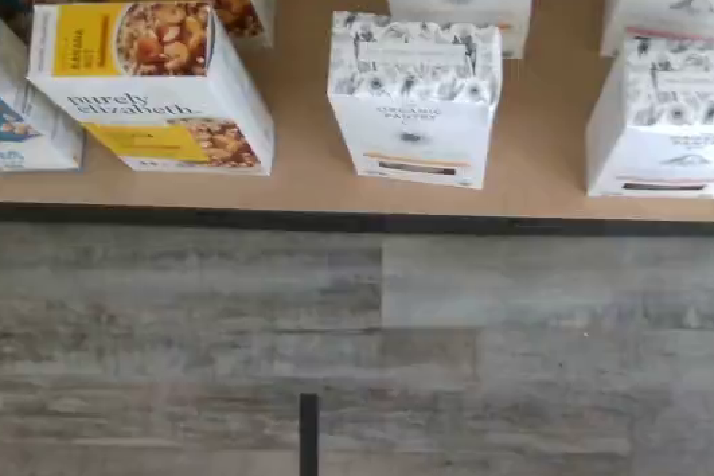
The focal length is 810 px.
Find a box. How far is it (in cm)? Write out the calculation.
Position in the image: (413, 85)
Endpoints: (328, 92), (495, 108)
Span in pixels = √((495 − 328)² + (108 − 92)²) = 168 px
True span ≈ 12.2 cm
Depth = focal length × true span ÷ span in pixels = 810 × 12.2 ÷ 168 = 58.8 cm
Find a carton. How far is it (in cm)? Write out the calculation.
Position in the image: (152, 78)
Endpoints: (34, 82), (254, 89)
Span in pixels = √((254 − 34)² + (89 − 82)²) = 220 px
True span ≈ 16.7 cm
Depth = focal length × true span ÷ span in pixels = 810 × 16.7 ÷ 220 = 61.5 cm
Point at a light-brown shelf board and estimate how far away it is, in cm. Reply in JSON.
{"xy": [535, 179], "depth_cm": 76.0}
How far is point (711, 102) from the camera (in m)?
0.575
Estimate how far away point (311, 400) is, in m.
0.811
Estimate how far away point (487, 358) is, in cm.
80.9
